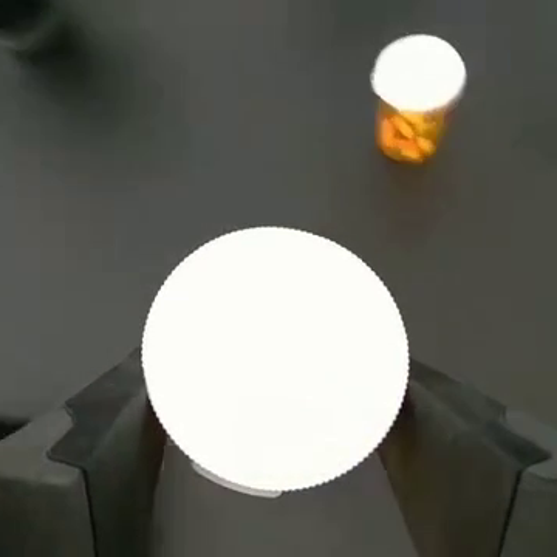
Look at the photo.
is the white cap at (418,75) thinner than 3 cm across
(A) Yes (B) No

(B) No

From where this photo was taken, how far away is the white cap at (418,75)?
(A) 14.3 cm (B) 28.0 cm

(B) 28.0 cm

